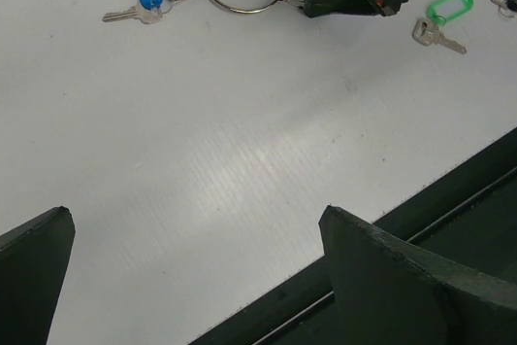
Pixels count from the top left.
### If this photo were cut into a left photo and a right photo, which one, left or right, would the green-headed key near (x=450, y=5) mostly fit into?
right

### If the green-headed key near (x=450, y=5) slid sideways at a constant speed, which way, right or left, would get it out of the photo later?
left

